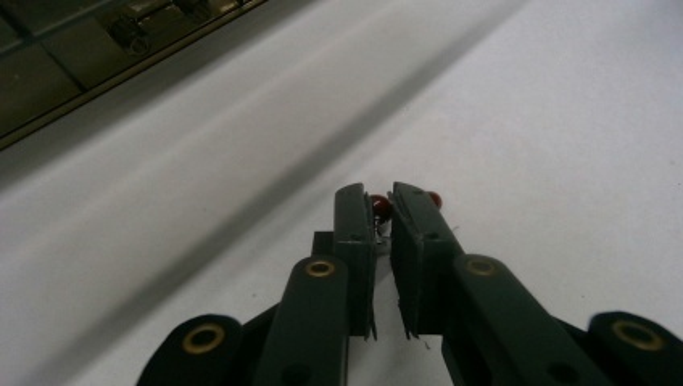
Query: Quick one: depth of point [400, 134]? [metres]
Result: 0.132 m
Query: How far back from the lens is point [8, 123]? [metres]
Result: 0.118 m
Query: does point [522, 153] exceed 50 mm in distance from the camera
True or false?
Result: true
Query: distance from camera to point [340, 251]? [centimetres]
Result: 7.5 cm
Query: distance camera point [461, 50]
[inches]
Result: 6.0 in
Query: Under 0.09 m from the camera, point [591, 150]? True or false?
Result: false
